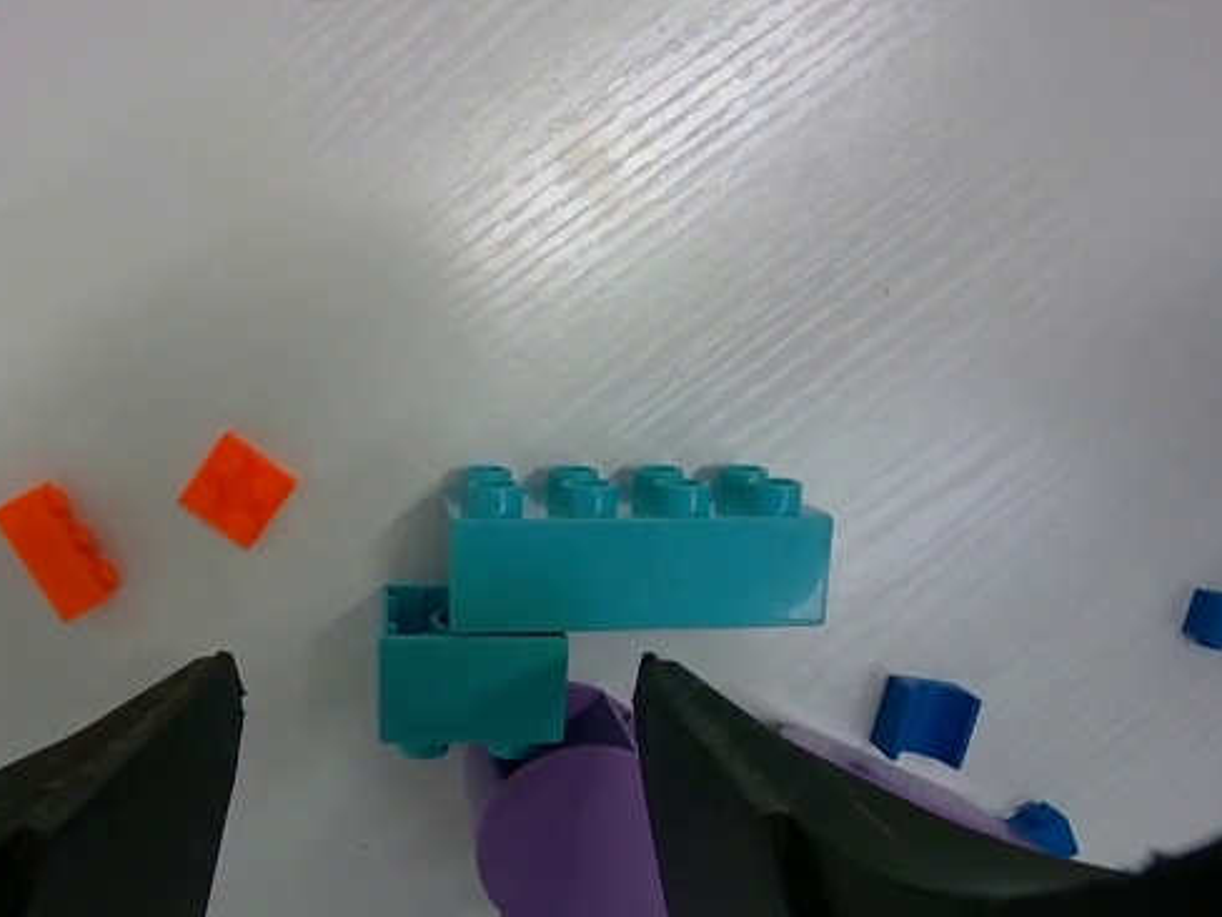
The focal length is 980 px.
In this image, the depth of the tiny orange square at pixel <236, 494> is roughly 0.182 m.
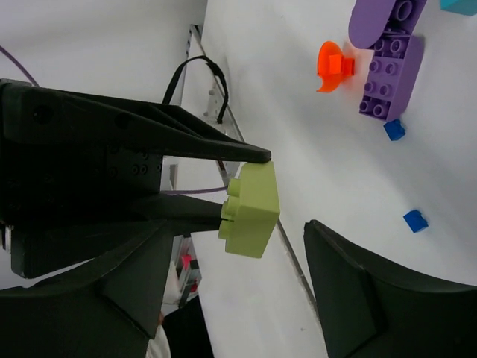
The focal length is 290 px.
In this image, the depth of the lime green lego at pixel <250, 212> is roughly 0.134 m.
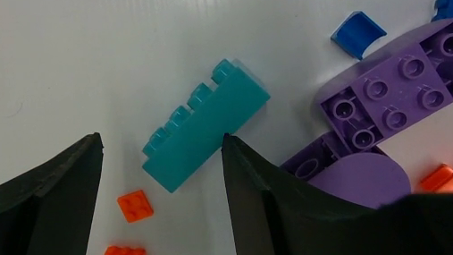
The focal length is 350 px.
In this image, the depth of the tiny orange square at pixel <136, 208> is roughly 0.200 m.
